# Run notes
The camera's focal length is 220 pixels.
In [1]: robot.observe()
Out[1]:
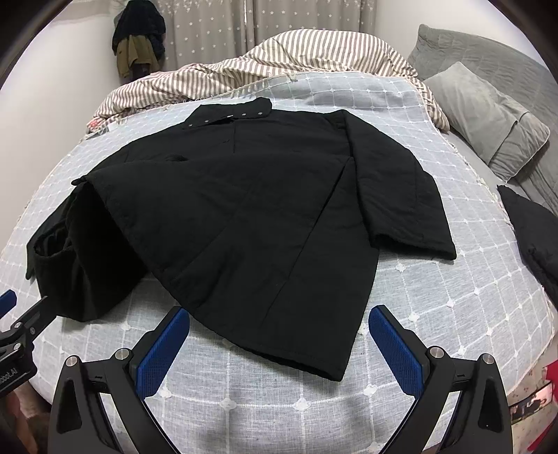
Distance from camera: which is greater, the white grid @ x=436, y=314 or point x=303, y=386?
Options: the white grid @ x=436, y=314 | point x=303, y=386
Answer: the white grid @ x=436, y=314
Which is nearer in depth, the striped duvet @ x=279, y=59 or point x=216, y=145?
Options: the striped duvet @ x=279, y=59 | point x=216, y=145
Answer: point x=216, y=145
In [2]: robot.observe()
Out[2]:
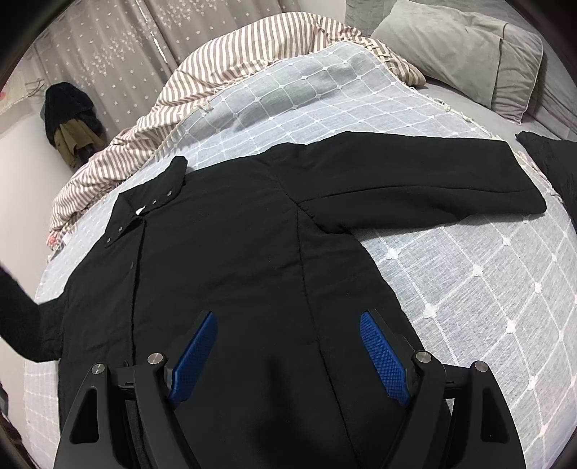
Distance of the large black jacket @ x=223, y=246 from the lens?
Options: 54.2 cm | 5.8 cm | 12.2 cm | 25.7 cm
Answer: 25.7 cm
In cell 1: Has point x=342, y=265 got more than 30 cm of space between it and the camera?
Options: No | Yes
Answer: No
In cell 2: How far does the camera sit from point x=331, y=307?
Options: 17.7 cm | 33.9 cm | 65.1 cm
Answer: 17.7 cm
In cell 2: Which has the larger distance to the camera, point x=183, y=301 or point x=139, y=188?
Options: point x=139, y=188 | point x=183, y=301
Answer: point x=139, y=188
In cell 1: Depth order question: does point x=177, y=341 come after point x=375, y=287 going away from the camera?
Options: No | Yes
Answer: No
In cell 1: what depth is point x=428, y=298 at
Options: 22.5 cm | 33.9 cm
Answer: 22.5 cm
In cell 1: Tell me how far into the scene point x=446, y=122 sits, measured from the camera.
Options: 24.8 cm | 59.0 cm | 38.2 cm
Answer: 59.0 cm
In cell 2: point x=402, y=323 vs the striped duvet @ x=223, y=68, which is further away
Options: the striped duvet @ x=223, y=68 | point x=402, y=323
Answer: the striped duvet @ x=223, y=68
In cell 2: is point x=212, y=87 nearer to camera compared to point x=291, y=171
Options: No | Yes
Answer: No
